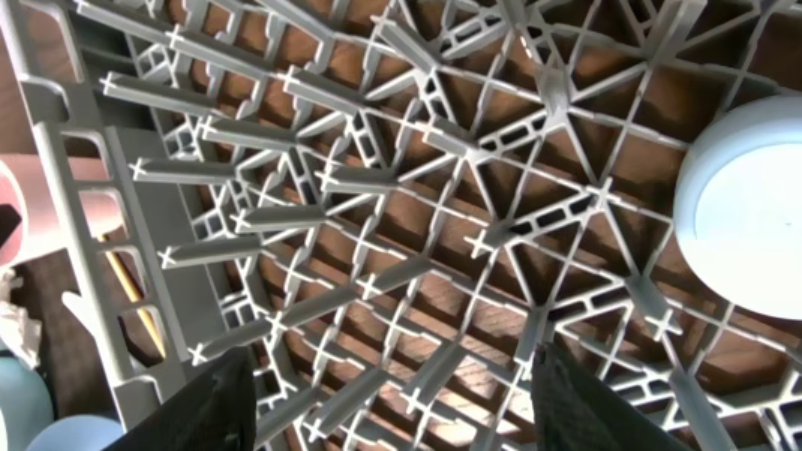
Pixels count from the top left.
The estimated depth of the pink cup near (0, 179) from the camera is 32.7 cm.
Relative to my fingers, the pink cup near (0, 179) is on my left.
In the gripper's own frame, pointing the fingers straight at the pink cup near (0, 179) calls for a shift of 27.1 cm left and 4.7 cm down.
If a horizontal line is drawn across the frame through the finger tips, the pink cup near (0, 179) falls above it.
